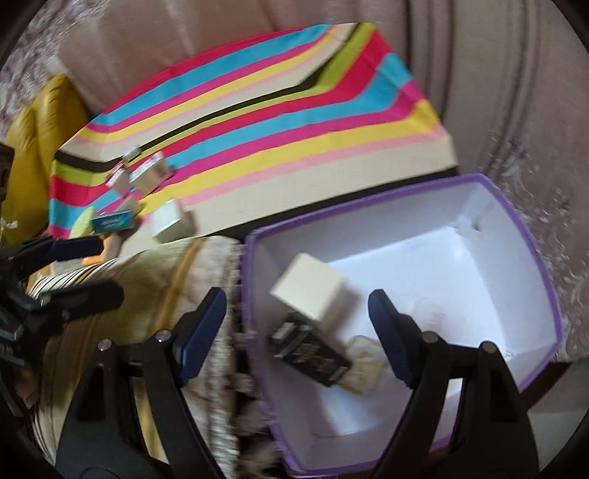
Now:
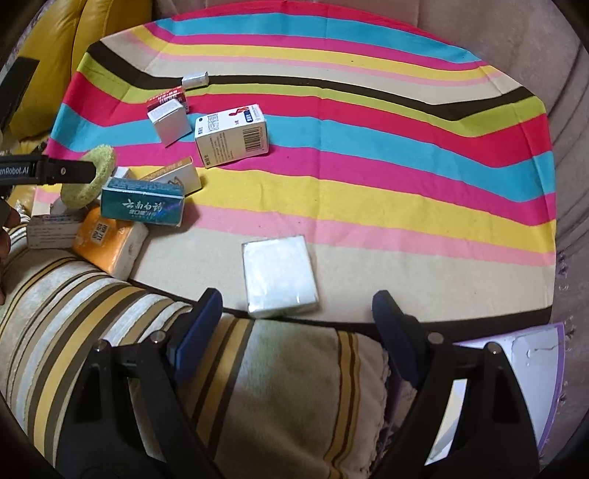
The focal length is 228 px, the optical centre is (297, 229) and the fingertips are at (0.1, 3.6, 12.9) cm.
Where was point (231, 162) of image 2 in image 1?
[156, 188]
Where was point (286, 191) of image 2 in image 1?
[182, 188]
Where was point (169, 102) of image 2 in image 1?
[116, 172]
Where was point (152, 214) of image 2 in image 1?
[117, 224]
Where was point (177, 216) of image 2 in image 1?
[130, 221]
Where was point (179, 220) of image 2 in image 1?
[132, 224]
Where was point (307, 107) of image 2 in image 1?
[196, 138]
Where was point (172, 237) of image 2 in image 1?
[132, 236]
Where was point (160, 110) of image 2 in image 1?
[112, 179]
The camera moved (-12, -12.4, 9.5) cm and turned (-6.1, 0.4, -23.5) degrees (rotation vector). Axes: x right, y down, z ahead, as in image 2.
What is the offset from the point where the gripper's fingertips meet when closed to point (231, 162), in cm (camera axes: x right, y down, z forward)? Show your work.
In image 1: (156, 188)
Lens distortion: too large to triangulate
Depth ≈ 21.5 cm
Right of the camera ≈ -6.7 cm
Down from the camera ≈ -6.8 cm
From the fingertips = (right, down, depth) - fingertips = (-6.7, -6.8, 21.5) - (0.1, 3.6, 12.9) = (-6.8, -10.4, 8.6) cm
Between the fingers? no
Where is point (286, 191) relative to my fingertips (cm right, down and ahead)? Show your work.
In image 1: (182, 188)
Lens distortion: too large to triangulate
Depth ≈ 19.9 cm
Right of the camera = (x - centre x) * depth / focal length = (286 - 297) * 19.9 / 228 = -1.0 cm
Down from the camera = (y - centre y) * depth / focal length = (191 - 229) * 19.9 / 228 = -3.3 cm
From the fingertips = (right, down, depth) - fingertips = (-1.0, -3.3, 19.9) - (0.1, 3.6, 12.9) = (-1.1, -6.9, 7.0) cm
Between the fingers? no
